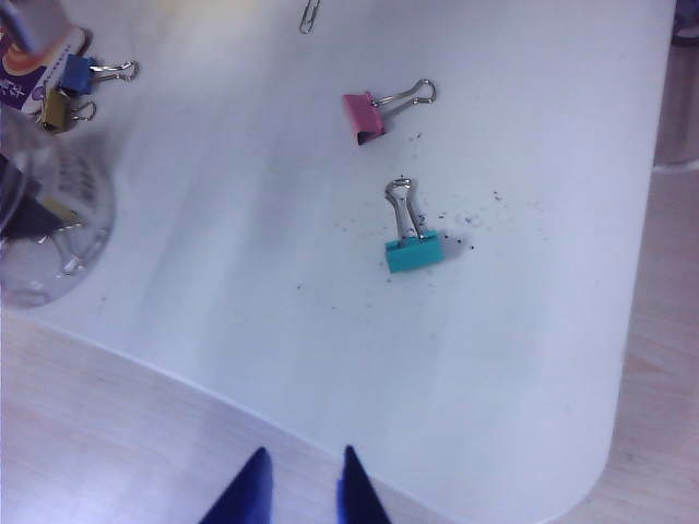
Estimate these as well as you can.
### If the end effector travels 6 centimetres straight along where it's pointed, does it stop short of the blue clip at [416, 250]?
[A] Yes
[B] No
[A] Yes

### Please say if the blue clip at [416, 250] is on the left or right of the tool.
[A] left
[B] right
[B] right

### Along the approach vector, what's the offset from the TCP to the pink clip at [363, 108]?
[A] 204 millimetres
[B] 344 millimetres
[A] 204 millimetres

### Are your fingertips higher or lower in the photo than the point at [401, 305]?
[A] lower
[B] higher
[A] lower

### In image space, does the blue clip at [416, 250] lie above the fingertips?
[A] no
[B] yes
[B] yes

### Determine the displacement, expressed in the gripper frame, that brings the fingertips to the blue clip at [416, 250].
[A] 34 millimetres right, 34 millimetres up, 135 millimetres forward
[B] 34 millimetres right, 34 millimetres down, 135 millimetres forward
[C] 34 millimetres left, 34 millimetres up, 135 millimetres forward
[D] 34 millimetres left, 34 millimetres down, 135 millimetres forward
[B] 34 millimetres right, 34 millimetres down, 135 millimetres forward

